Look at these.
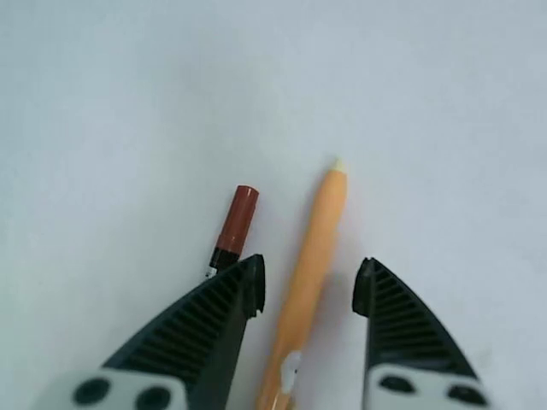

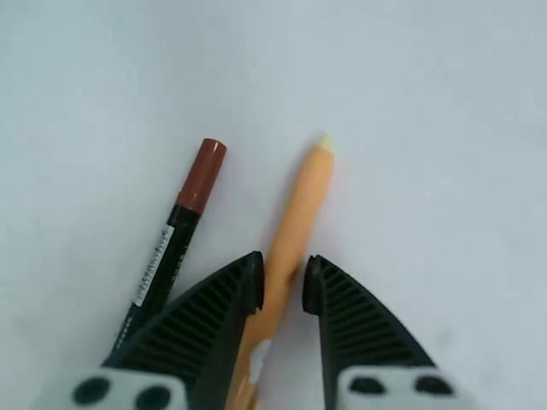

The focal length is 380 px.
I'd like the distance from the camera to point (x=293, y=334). approx. 13.9 cm
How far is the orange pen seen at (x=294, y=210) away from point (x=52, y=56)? approx. 12.4 cm
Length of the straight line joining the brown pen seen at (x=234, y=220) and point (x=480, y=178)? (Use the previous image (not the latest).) approx. 9.6 cm
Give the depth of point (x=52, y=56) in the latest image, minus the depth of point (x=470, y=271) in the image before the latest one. 2.4 cm
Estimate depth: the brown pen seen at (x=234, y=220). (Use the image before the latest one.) approx. 15.6 cm
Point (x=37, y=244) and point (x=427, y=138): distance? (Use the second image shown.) approx. 15.5 cm
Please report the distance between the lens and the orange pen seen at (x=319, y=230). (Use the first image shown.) approx. 15.0 cm
